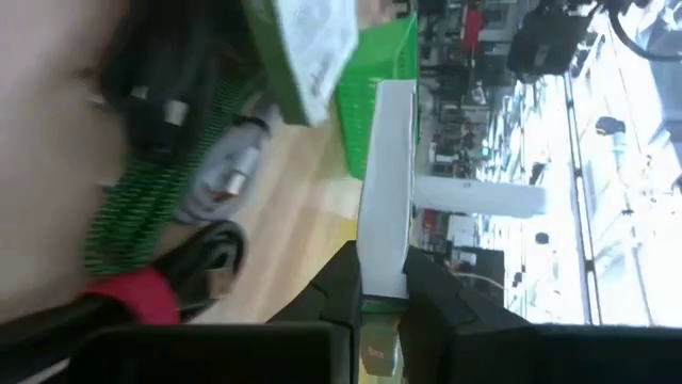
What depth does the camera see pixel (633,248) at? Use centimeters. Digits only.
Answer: 251.7
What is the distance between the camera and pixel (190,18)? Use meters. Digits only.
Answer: 0.136
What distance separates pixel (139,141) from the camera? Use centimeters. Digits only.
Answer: 12.4
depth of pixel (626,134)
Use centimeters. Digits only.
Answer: 282.3
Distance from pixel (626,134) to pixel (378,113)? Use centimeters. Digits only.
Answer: 359.1
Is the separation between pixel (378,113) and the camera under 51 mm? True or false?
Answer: False.
